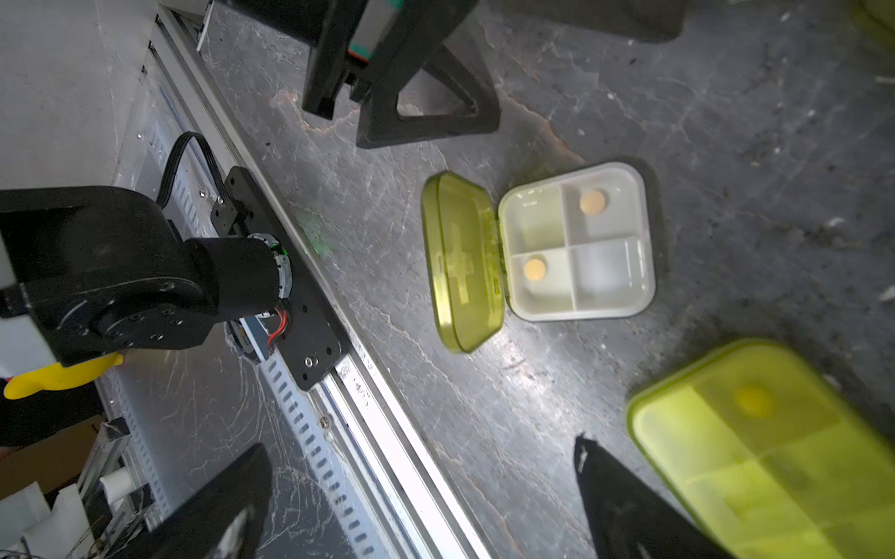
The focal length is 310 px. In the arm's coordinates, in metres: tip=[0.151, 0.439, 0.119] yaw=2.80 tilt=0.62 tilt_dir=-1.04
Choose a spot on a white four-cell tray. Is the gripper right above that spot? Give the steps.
White four-cell tray: pixel (609, 276)
Spot straight below the gripper: (519, 357)
Error right in the image ~ 0.046 m
Error up in the image ~ 0.048 m
Image right, in the arm's axes = (cos(yaw), sin(yaw)) = (cos(2.80), sin(2.80)) = (-0.942, 0.335)
Image up, in the arm's axes = (-sin(yaw), cos(yaw)) = (-0.335, -0.942)
Move = error right * image right + error up * image up = 0.046 * (-0.942, 0.335) + 0.048 * (-0.335, -0.942) = (-0.059, -0.030) m
Goal = tip + move = (0.151, 0.439) + (-0.059, -0.030) = (0.092, 0.409) m
Distance to move = sqrt((-0.059)**2 + (-0.030)**2) = 0.066 m
Lined up (within 0.02 m)? 0.066 >= 0.02, so no
